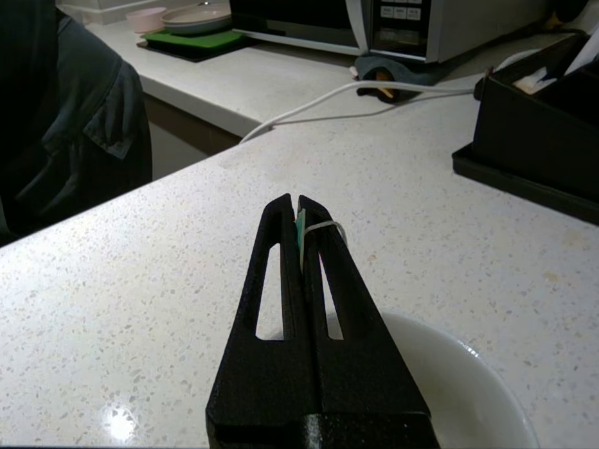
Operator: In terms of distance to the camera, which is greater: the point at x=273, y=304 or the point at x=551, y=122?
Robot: The point at x=551, y=122
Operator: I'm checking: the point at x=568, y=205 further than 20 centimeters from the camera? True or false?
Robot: True
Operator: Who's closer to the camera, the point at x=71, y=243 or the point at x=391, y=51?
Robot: The point at x=71, y=243
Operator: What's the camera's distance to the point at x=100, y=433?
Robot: About 21.6 centimeters
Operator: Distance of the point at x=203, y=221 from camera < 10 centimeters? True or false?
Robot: False
